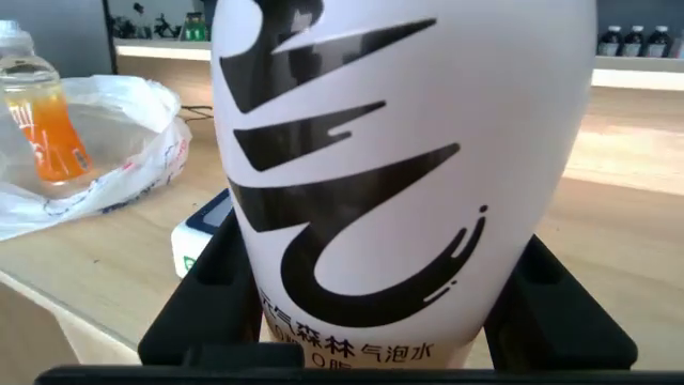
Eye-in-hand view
<question>Does the camera see the surface at (171, 363) from a shorter distance than the surface at (57, 151)? Write 1 for yes and 0 for no.</question>
<answer>1</answer>
<question>the depth at the surface at (70, 195) (inches)? Round it.</question>
<answer>21 inches</answer>
<question>need distance the surface at (130, 82) to the surface at (623, 289)
[inches] Round it.</question>
<answer>29 inches</answer>
<question>Is the surface at (640, 155) or the surface at (130, 82) the nearer one?</question>
<answer>the surface at (640, 155)</answer>
<question>I'm checking: the surface at (623, 289) further than 22 inches from the camera? Write 1 for yes and 0 for no.</question>
<answer>0</answer>
<question>Please estimate how far the surface at (171, 363) lies from the surface at (57, 151). [inches] Round it.</question>
<answer>24 inches</answer>
<question>Between the surface at (640, 155) and the surface at (70, 195), what's the distance (inches)? Round it.</question>
<answer>32 inches</answer>
